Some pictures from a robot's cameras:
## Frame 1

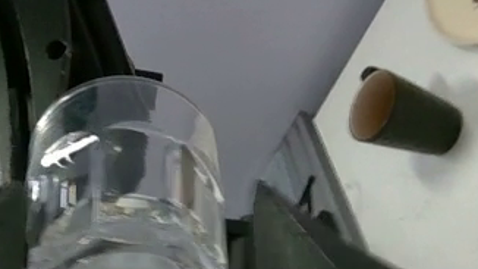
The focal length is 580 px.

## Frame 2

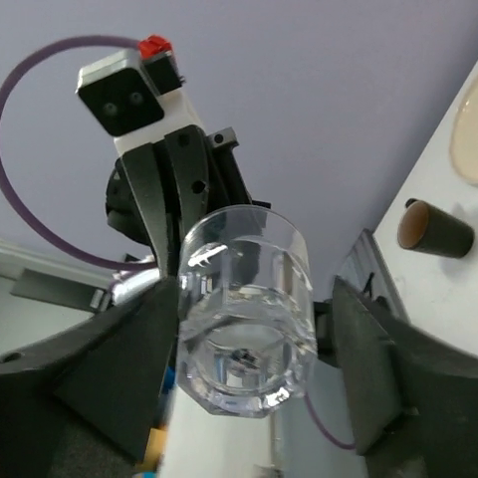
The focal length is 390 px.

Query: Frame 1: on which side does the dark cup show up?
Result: right
